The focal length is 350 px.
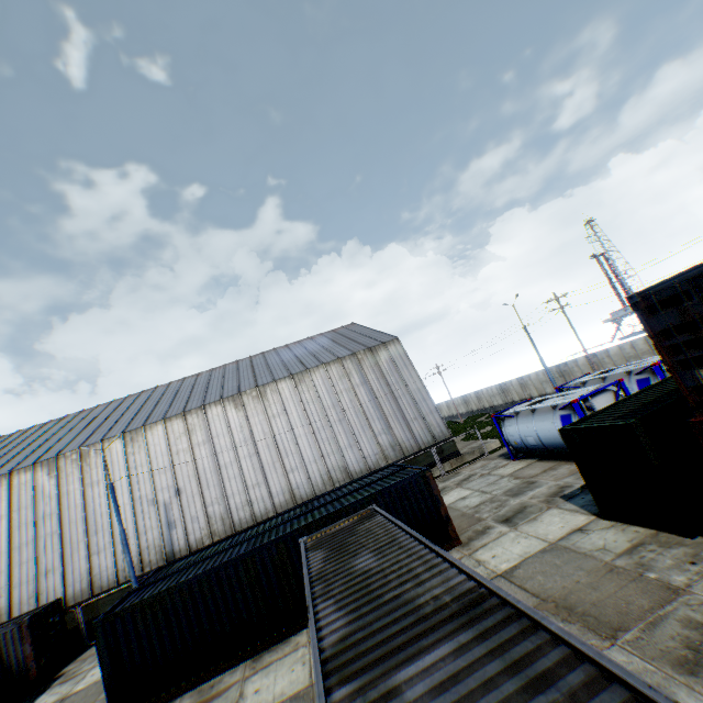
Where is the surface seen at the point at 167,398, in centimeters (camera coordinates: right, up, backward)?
(-1693, -430, -3234)

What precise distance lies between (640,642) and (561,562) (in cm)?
334

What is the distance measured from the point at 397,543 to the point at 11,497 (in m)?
29.2

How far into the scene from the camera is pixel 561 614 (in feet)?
26.0

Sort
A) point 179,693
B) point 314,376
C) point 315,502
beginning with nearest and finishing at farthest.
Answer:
point 179,693 < point 315,502 < point 314,376

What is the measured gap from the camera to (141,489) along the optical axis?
80.2ft

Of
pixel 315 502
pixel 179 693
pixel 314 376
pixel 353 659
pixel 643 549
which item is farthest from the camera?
pixel 314 376

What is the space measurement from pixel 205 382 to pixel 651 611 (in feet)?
111

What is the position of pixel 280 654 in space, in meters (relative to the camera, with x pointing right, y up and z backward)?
(-2.19, -9.37, -10.88)

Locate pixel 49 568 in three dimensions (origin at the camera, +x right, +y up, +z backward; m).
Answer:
(-18.85, -13.56, -21.97)

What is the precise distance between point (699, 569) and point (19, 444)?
42.6 metres

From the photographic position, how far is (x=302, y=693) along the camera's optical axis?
874cm

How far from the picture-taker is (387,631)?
15.5 ft

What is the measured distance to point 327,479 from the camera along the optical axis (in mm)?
25672

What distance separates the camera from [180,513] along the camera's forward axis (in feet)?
78.2

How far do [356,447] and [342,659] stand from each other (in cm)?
2266

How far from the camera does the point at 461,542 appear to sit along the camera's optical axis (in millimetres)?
13539

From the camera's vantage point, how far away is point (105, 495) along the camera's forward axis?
79.0 ft

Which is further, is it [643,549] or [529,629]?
[643,549]

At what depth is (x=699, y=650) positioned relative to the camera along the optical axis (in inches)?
233

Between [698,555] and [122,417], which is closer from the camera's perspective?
[698,555]

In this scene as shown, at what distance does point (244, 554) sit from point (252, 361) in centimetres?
2701

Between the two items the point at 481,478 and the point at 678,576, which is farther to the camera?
the point at 481,478
